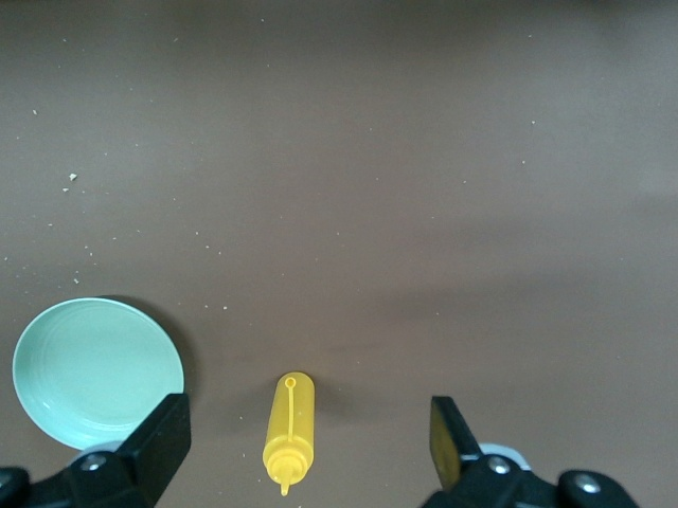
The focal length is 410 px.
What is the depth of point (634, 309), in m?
0.516
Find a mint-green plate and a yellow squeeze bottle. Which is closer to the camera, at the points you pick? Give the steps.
Mint-green plate: at (97, 370), depth ≈ 50.0 cm
Yellow squeeze bottle: at (290, 429), depth ≈ 39.3 cm
Comparison: 39.3 < 50.0
Closer to the camera: yellow squeeze bottle
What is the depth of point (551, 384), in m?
0.530
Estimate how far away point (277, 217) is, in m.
0.480
